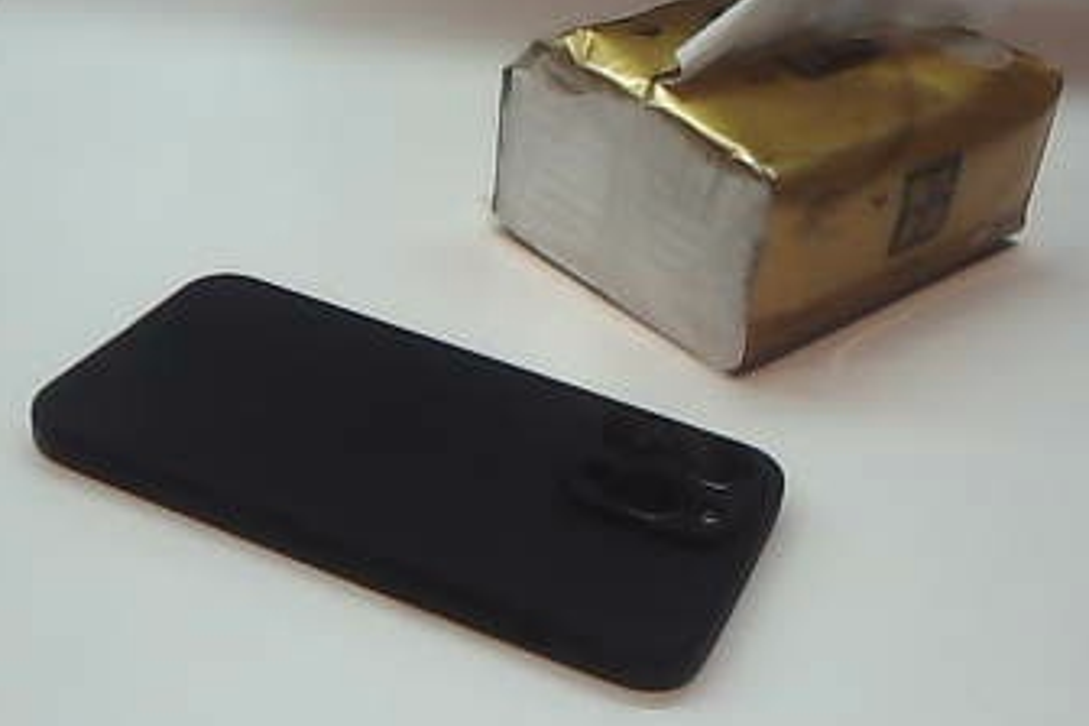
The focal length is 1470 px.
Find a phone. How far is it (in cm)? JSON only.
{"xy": [588, 529], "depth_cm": 31.3}
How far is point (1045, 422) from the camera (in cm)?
38.0
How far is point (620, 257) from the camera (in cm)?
39.6
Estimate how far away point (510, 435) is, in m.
0.34
